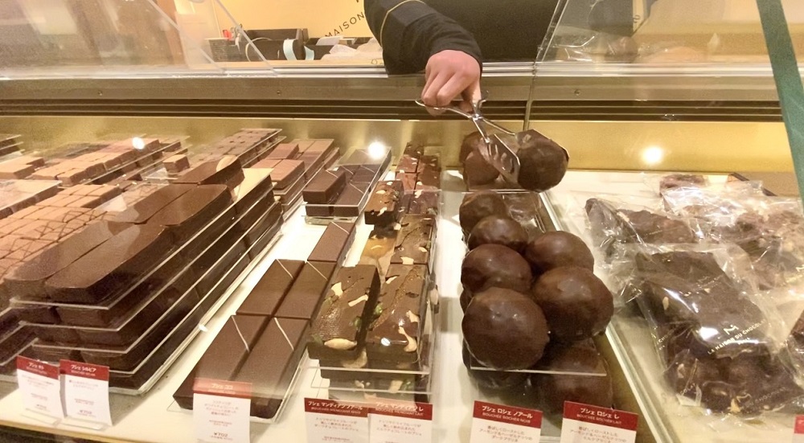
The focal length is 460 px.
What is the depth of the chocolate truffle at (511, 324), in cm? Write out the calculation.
Endpoints: (461, 327), (548, 327)
Real span ≈ 4.4 cm
Apparent span = 548 − 461 = 87 px
Depth = focal length × real span ÷ apparent span = 460 × 4.4 ÷ 87 = 23.3 cm
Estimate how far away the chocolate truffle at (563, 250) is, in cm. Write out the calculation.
Endpoints: (524, 256), (591, 251)
Real span ≈ 4.2 cm
Apparent span = √((591 − 524)² + (256 − 251)²) = 67 px
Depth = focal length × real span ÷ apparent span = 460 × 4.2 ÷ 67 = 28.8 cm
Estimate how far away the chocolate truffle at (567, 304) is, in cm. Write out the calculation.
Endpoints: (532, 297), (613, 297)
Real span ≈ 4.3 cm
Apparent span = 613 − 532 = 81 px
Depth = focal length × real span ÷ apparent span = 460 × 4.3 ÷ 81 = 24.4 cm
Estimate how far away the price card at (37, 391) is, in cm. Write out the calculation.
Endpoints: (17, 357), (63, 418)
Real span ≈ 4.7 cm
Apparent span = √((63 − 17)² + (418 − 357)²) = 76 px
Depth = focal length × real span ÷ apparent span = 460 × 4.7 ÷ 76 = 28.4 cm
